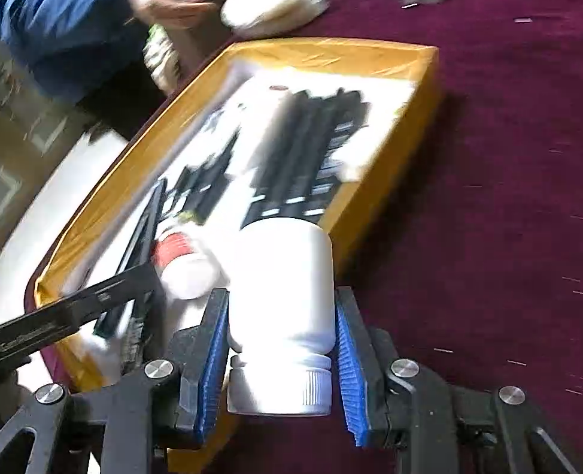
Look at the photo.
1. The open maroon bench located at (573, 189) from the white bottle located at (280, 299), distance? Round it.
18cm
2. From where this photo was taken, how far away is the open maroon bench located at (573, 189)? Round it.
17cm
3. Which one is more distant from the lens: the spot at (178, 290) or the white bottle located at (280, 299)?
the spot at (178, 290)
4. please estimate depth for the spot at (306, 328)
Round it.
11cm
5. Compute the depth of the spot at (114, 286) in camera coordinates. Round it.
20cm
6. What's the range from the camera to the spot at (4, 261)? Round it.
238cm
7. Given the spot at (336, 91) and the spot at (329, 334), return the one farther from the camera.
the spot at (336, 91)
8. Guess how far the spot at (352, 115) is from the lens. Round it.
25cm
